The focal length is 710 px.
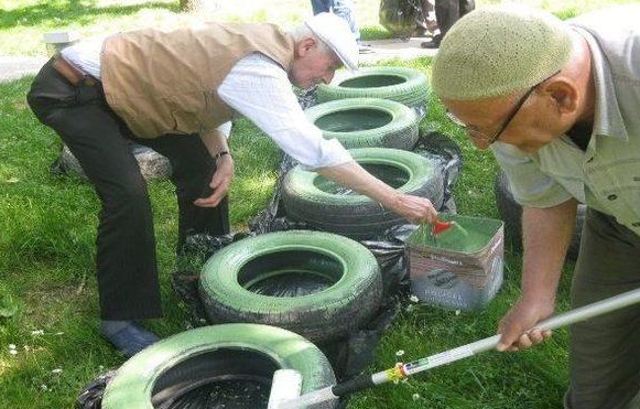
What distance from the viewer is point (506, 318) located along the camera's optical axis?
7.22ft

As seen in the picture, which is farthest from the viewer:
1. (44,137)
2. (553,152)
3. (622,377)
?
(44,137)

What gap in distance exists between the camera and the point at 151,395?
105 inches

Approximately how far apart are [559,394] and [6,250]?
3.18 meters

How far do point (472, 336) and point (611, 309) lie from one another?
1.31 meters

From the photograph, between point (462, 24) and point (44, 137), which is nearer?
point (462, 24)

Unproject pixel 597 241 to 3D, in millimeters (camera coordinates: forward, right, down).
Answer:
(2299, 893, 120)

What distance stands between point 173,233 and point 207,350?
1760 millimetres

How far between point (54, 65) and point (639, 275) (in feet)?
8.24

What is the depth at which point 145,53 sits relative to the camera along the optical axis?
10.1 feet

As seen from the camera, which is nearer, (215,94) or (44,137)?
(215,94)

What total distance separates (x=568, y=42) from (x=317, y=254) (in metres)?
2.20

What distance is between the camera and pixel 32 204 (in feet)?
15.3

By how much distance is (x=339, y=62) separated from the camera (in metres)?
3.09

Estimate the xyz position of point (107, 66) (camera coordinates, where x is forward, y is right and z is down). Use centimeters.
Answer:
(307, -92, -60)

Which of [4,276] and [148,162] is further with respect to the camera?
[148,162]

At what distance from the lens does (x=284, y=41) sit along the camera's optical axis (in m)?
3.02

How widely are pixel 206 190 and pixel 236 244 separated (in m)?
0.36

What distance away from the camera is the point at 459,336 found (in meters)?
3.31

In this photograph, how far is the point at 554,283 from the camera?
86.5 inches

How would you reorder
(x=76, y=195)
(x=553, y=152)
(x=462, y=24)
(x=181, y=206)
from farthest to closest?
(x=76, y=195) → (x=181, y=206) → (x=553, y=152) → (x=462, y=24)

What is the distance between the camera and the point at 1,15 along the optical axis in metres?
11.9

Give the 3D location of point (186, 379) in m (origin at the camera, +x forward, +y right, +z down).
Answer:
(2.85, -0.53, 0.70)
